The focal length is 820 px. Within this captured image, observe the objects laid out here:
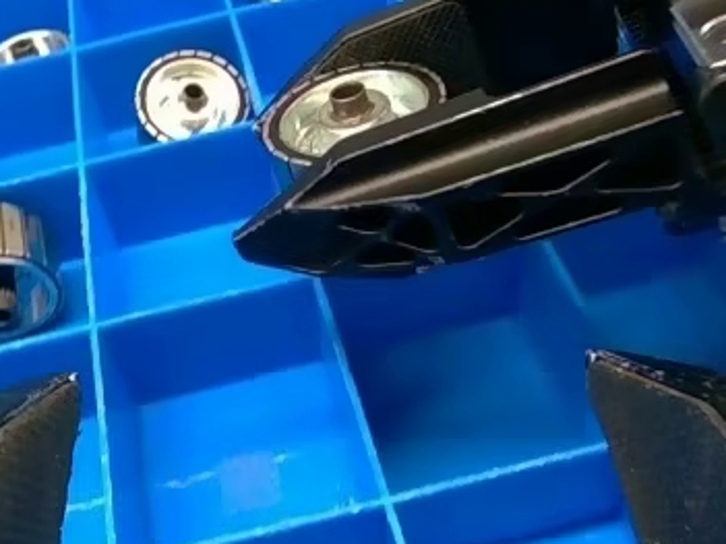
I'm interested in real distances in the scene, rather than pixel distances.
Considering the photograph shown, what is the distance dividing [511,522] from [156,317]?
0.092 meters

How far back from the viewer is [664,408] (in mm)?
91

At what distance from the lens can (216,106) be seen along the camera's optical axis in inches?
9.44

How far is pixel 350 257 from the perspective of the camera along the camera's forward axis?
15.6 cm

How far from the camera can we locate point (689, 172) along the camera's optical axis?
138 millimetres

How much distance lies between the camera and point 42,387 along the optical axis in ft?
0.306

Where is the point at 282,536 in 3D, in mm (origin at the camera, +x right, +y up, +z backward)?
(-16, -52, -158)

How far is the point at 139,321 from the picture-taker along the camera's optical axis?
0.617 ft

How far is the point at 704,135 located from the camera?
13.3cm

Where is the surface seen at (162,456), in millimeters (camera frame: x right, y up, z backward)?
(-51, -47, -203)

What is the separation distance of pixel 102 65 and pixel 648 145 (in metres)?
0.172

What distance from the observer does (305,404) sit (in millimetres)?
213

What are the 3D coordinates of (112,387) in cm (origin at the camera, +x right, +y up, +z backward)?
(-5.9, -2.7, -18.6)

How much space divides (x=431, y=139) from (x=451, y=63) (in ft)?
0.163

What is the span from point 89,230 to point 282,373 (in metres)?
0.064

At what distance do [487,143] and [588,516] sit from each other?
93 millimetres

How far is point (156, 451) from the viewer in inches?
8.02

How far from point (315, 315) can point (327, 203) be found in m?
0.060
